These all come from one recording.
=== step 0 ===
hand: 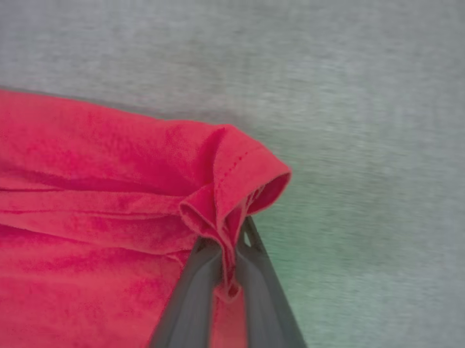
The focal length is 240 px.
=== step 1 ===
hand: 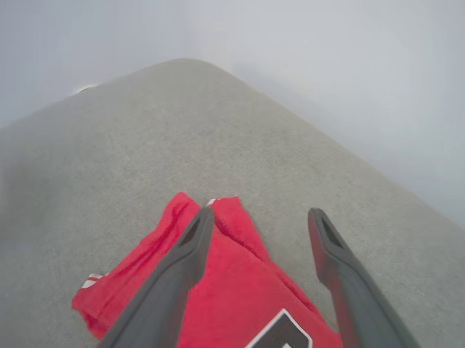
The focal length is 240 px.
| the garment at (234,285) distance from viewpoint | 19.3 cm |
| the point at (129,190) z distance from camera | 34.0 cm |
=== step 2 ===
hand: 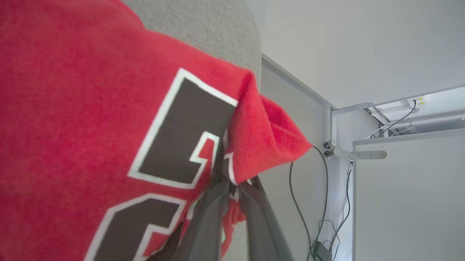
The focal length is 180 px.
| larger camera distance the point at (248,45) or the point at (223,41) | the point at (248,45) |
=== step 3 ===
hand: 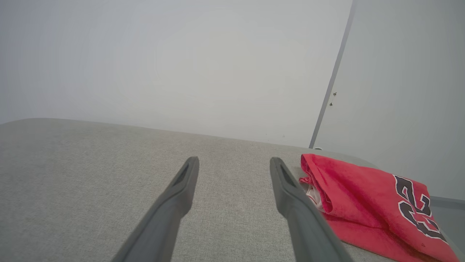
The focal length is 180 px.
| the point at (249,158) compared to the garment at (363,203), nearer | the garment at (363,203) |
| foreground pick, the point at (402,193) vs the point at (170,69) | the point at (402,193) |
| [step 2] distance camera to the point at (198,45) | 16.7 cm |
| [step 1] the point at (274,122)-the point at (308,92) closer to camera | the point at (274,122) |
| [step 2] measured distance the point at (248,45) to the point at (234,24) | 2.8 cm |
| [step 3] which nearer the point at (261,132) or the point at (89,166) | the point at (89,166) |
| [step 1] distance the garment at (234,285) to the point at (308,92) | 53.8 cm |
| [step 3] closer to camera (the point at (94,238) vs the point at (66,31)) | the point at (94,238) |
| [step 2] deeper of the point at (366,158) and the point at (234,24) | the point at (366,158) |
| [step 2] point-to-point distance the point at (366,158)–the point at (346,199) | 26.3 cm |
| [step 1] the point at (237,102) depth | 48.4 cm |
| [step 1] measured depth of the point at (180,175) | 34.7 cm |
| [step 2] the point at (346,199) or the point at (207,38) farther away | the point at (346,199) |
